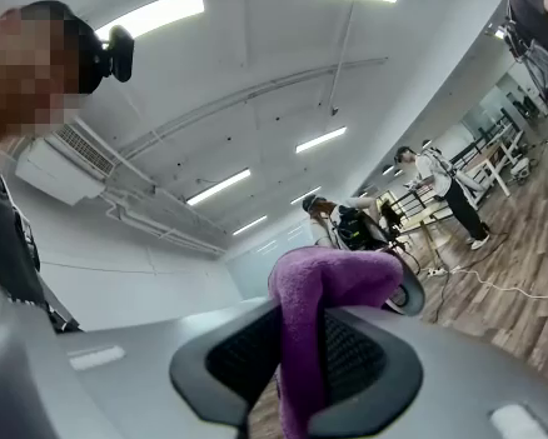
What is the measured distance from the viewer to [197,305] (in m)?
3.697

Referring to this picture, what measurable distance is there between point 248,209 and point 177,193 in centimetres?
256.4

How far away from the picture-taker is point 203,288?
4399mm

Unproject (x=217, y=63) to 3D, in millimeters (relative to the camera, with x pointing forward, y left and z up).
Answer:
(1790, 727, 1790)

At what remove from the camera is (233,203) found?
18.386ft

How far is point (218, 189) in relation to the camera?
10.134 feet

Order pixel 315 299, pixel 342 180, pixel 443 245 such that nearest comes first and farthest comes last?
pixel 315 299 → pixel 443 245 → pixel 342 180

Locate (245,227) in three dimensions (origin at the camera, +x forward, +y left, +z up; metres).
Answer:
(5.835, 0.863, -0.232)

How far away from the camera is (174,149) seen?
9.320 ft

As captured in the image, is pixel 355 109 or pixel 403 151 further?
pixel 355 109

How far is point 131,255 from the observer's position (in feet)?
8.940

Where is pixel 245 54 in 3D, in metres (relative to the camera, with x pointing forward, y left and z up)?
(1.814, 0.406, 1.956)

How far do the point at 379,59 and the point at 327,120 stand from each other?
67.82 inches

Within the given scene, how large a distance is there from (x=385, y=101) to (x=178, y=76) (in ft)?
13.363

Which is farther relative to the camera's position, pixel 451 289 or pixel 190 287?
pixel 190 287

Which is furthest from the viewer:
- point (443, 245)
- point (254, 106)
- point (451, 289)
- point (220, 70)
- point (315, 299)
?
point (254, 106)

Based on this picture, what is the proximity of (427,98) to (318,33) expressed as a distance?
223.2 centimetres

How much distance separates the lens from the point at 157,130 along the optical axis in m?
2.123

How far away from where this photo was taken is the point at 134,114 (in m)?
1.828

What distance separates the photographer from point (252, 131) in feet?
11.066

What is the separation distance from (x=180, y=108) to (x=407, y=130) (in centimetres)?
418.7

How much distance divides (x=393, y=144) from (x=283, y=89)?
2.867 m
